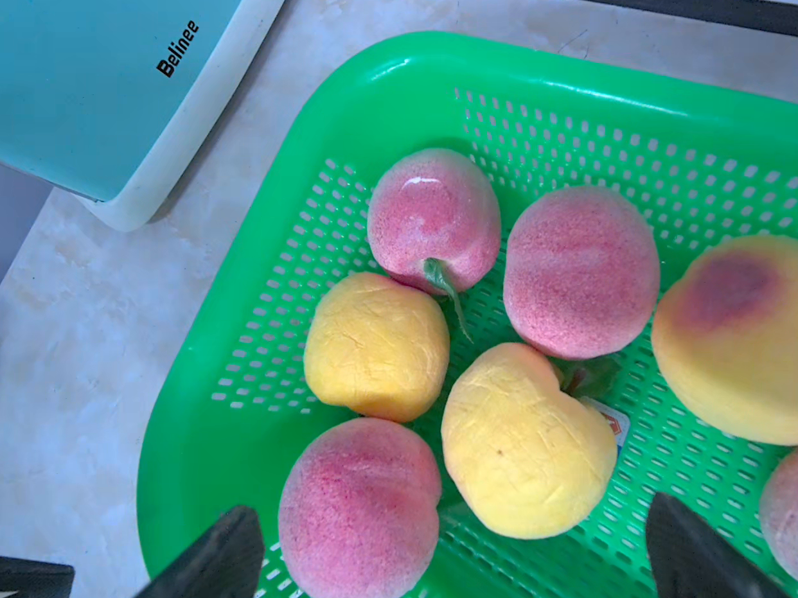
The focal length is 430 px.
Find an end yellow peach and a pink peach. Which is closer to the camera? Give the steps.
End yellow peach: pixel (768, 333), depth ≈ 15.5 cm
Pink peach: pixel (579, 252), depth ≈ 18.0 cm
Compare the depths: 15.5 < 18.0
Closer to the camera: end yellow peach
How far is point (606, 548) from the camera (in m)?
0.220
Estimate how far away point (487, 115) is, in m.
0.211
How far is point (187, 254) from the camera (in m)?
0.353
